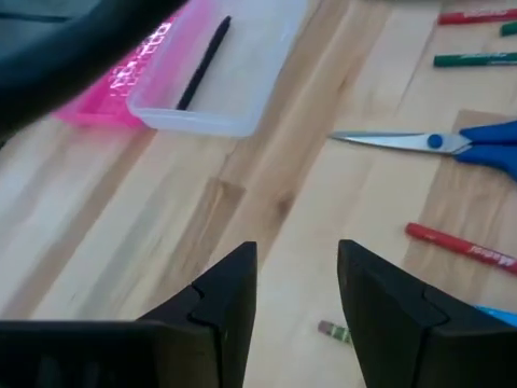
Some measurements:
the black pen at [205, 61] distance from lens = 37.0 cm
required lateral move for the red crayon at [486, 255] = right
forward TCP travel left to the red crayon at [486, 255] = 8.7 cm
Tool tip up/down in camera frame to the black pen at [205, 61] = up
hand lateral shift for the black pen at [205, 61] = 7.7 cm to the left
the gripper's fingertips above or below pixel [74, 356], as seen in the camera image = above
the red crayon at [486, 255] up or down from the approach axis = down
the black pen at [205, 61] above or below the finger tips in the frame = above
